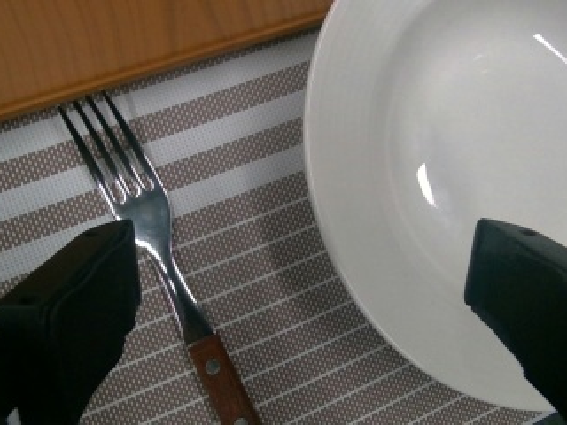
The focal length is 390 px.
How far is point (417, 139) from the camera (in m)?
0.175
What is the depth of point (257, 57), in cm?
17.2
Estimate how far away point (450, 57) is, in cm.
17.5
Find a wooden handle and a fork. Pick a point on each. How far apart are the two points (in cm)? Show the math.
Wooden handle: pixel (218, 376), depth ≈ 16.1 cm
Fork: pixel (130, 186), depth ≈ 16.1 cm
Difference in the image plane ≈ 8.8 cm
Depth difference = 16.1 - 16.1 = 0.0 cm
Total distance = sqrt(difference in the image plane^2 + depth difference^2) = sqrt(8.8^2 + 0.0^2) = 8.8 cm
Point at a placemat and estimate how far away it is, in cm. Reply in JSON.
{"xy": [213, 112], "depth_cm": 16.8}
